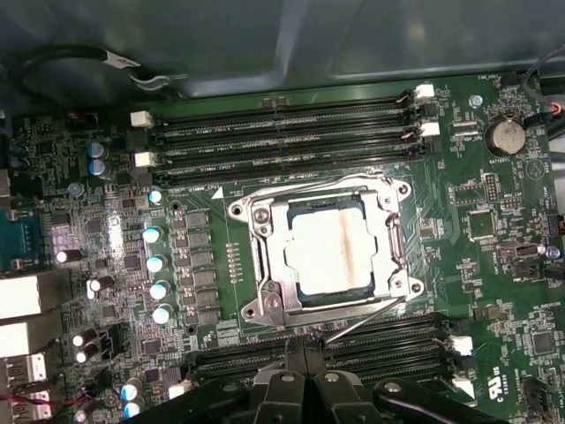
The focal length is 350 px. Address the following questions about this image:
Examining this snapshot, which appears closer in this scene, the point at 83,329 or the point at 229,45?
the point at 229,45

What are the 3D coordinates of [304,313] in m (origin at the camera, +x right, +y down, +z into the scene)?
(0.012, 0.053, 0.192)

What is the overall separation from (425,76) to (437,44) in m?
0.04

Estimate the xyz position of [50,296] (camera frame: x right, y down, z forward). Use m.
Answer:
(-0.110, 0.038, 0.165)

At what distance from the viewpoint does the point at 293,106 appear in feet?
0.63

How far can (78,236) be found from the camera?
0.18 m

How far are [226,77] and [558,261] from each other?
0.22 m

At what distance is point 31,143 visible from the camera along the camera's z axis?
184mm

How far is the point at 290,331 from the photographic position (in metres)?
0.19

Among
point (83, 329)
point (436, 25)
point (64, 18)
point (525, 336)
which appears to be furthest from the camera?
point (525, 336)

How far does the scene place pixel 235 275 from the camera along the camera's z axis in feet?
0.63

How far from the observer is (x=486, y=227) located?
20.6cm

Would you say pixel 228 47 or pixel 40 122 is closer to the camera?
pixel 228 47

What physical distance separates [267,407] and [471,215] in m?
0.17

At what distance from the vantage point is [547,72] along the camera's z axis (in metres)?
0.22

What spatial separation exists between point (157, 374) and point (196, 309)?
0.04 metres

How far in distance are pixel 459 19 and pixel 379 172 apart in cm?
8.0

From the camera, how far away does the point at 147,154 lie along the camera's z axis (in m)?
0.17

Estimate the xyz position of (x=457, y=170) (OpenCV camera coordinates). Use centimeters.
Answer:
(10.4, -2.8, 20.6)

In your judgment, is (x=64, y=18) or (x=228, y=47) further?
(x=228, y=47)

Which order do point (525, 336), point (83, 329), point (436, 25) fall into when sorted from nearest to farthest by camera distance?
point (436, 25) < point (83, 329) < point (525, 336)

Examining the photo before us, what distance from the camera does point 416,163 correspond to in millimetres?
203

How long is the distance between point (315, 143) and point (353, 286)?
0.08 meters
